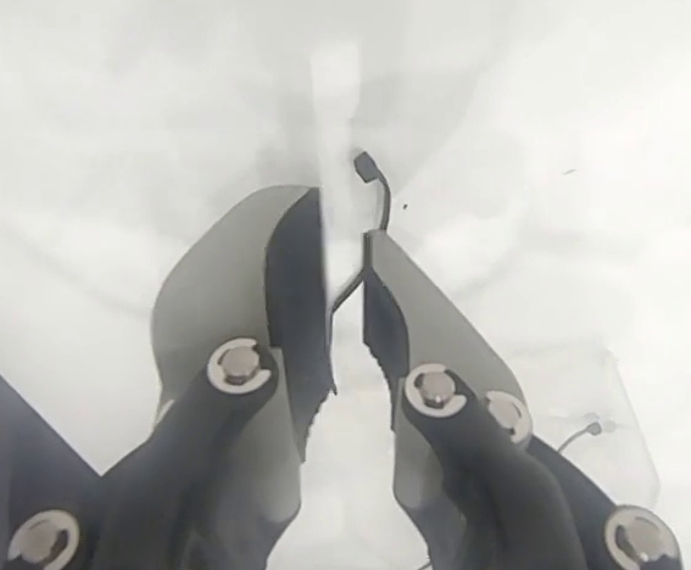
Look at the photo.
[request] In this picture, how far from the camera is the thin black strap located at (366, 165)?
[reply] approximately 12 centimeters
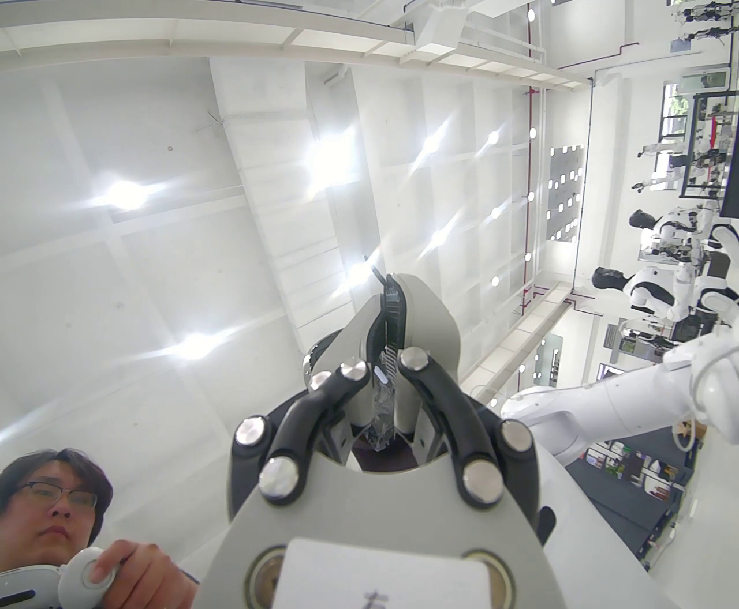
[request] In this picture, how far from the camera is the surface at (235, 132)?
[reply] approximately 381 centimeters
